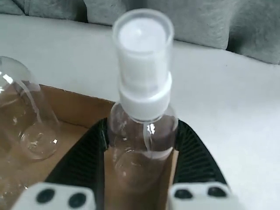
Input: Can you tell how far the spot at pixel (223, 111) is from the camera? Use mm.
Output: Somewhere near 249mm.
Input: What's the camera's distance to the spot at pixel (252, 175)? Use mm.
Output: Somewhere near 199mm.
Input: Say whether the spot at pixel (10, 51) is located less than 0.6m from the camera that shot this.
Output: yep
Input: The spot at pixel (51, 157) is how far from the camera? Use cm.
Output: The camera is 19.3cm from the spot at pixel (51, 157).
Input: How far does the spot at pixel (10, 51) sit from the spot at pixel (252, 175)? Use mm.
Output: Somewhere around 352mm.
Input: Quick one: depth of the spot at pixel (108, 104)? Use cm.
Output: It's roughly 18.5cm from the lens.
